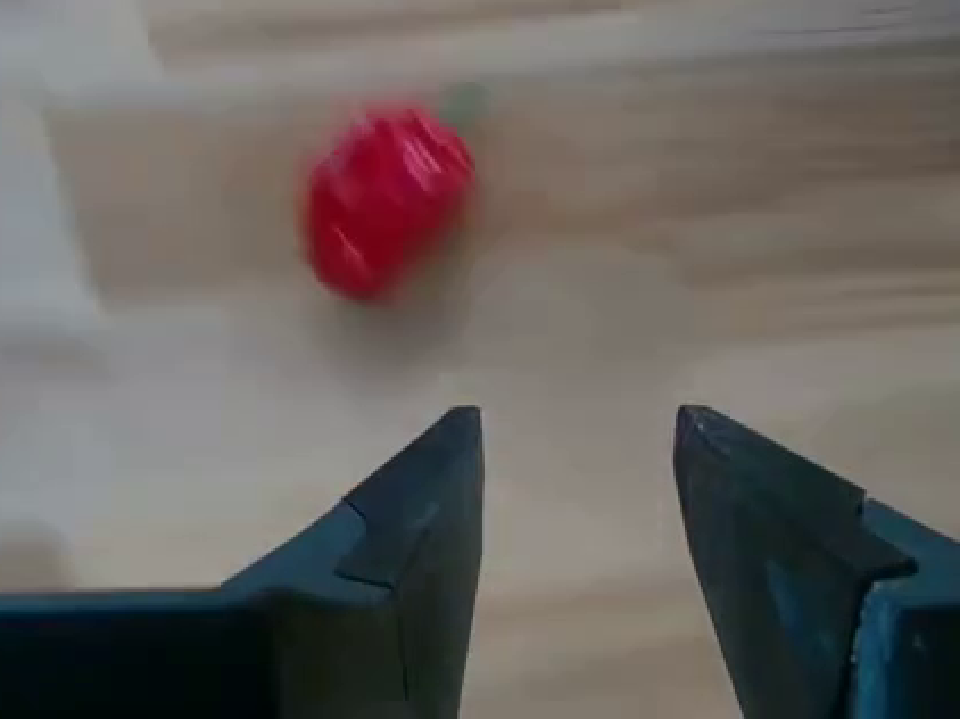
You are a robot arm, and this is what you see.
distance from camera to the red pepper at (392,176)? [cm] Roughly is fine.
approximately 13cm
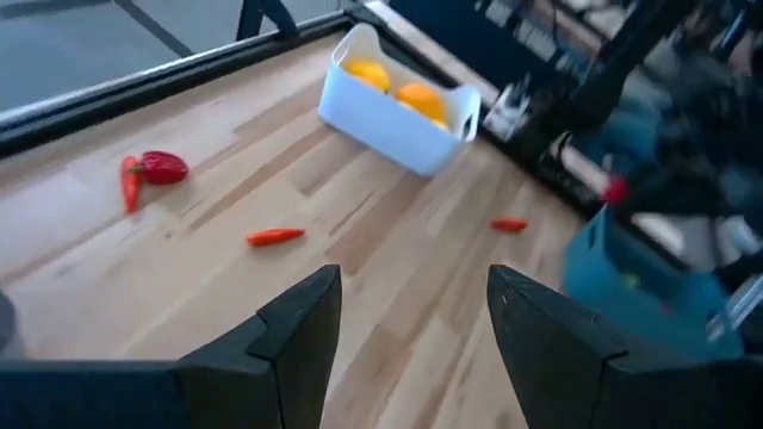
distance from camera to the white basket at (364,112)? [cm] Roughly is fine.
approximately 46cm
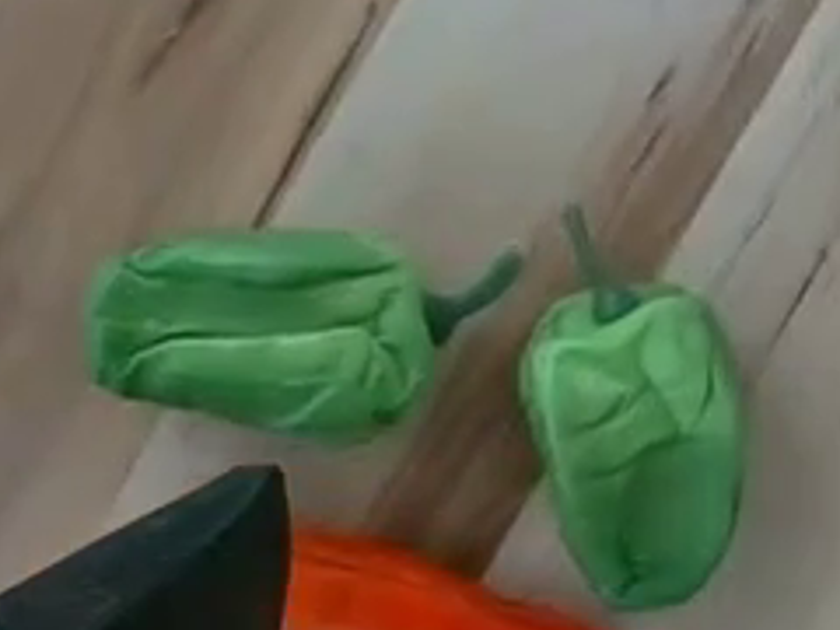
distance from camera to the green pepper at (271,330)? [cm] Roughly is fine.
approximately 12cm
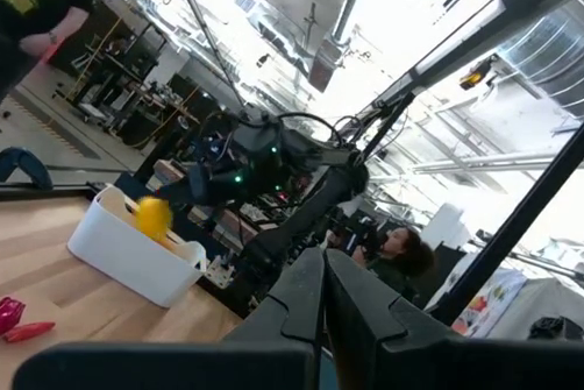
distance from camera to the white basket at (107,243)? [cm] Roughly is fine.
approximately 53cm
